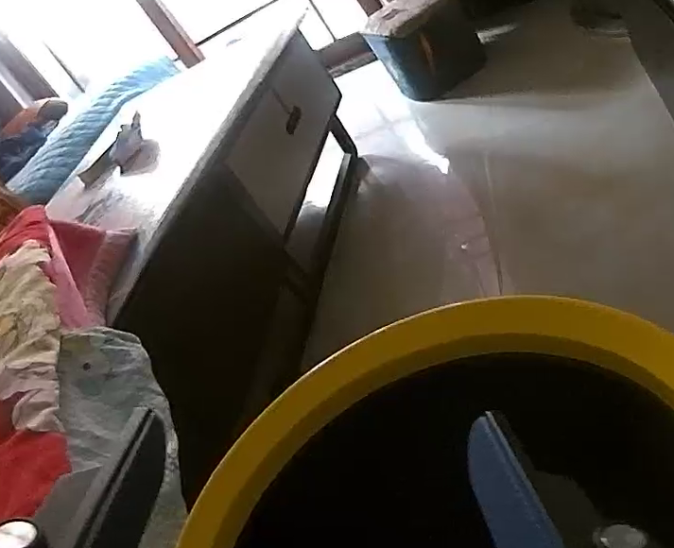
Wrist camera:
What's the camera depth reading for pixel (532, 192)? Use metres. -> about 1.12 m
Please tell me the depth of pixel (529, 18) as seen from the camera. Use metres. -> about 1.65 m
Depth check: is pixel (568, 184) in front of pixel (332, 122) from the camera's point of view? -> yes
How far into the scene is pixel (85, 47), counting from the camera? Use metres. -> about 2.36 m
